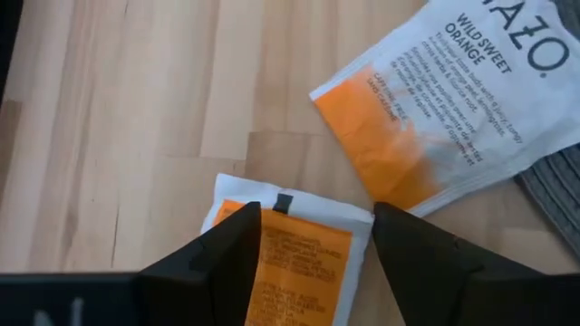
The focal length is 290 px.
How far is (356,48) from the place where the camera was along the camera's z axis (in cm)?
11.0

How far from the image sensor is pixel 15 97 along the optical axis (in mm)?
152

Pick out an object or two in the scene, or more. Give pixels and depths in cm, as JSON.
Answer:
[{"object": "orange sachet", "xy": [288, 273], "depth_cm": 10.1}, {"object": "white-and-orange sachet", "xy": [453, 100], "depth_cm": 9.2}]

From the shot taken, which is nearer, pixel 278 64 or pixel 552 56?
pixel 552 56

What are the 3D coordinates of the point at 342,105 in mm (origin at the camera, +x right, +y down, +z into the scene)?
(18, -22, 106)

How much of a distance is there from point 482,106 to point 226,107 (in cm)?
9.2

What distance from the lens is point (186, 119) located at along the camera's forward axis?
4.92 inches

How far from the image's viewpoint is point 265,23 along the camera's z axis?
0.397ft

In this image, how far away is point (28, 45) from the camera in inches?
6.09

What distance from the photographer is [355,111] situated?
104 mm

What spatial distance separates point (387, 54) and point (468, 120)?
35mm

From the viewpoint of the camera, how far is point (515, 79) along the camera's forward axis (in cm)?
8.9

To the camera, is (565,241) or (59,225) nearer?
(565,241)

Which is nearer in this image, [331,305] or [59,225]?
[331,305]

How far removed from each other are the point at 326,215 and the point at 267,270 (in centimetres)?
2.8

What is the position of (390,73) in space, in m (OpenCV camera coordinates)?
(0.033, -0.032, 0.100)

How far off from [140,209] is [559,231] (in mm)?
150

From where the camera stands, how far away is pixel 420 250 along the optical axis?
0.246 feet
